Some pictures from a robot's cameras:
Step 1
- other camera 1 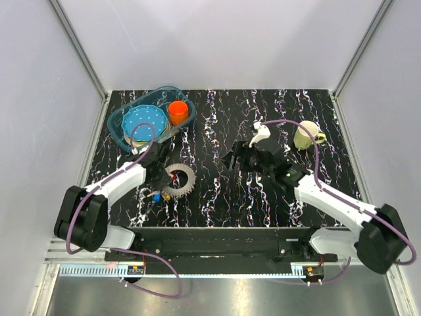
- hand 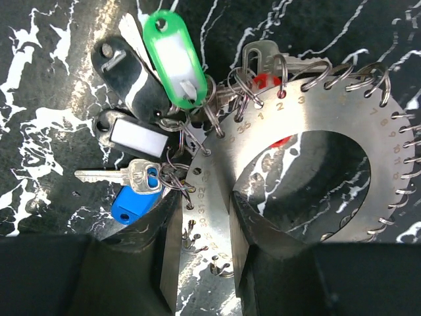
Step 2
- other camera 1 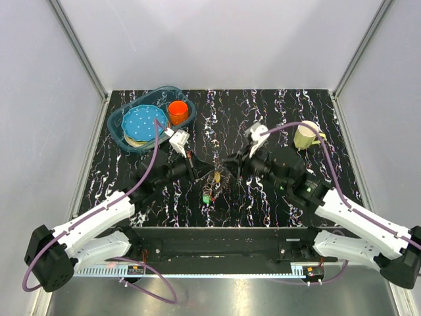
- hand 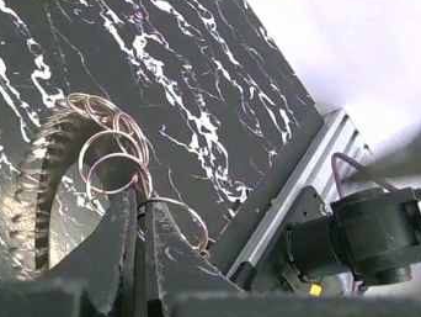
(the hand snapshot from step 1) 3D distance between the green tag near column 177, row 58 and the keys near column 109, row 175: 8 cm
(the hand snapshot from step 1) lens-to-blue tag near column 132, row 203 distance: 17 cm
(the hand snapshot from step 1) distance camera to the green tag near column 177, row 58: 12 cm
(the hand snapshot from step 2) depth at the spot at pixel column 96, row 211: 40 cm
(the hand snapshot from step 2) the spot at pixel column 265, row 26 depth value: 72 cm
